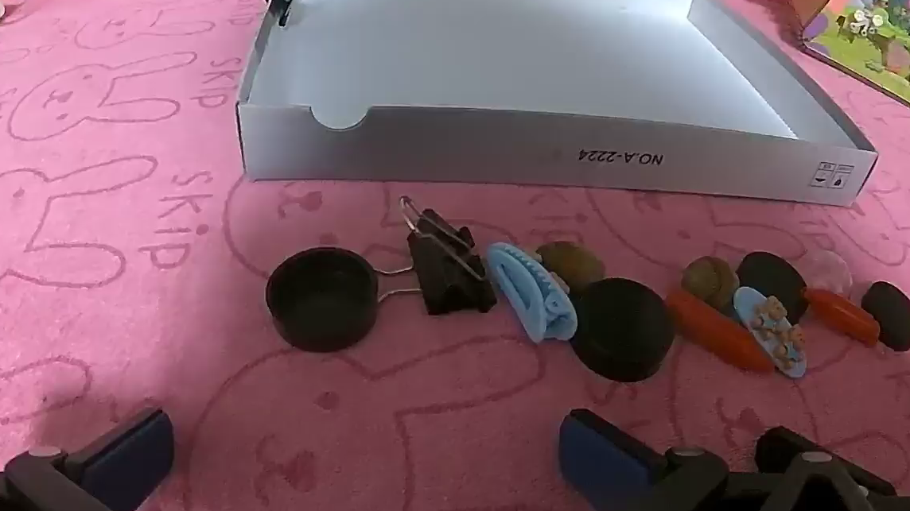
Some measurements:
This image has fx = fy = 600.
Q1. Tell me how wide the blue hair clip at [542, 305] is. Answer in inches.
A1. roughly 0.6 in

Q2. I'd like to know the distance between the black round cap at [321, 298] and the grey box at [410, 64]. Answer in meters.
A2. About 0.166 m.

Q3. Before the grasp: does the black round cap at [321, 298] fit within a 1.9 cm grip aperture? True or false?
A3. False.

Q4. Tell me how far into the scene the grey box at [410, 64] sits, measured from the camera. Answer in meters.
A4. I'd estimate 0.294 m.

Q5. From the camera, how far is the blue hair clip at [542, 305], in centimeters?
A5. About 16.9 cm.

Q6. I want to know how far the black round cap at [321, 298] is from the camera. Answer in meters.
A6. I'd say 0.180 m.

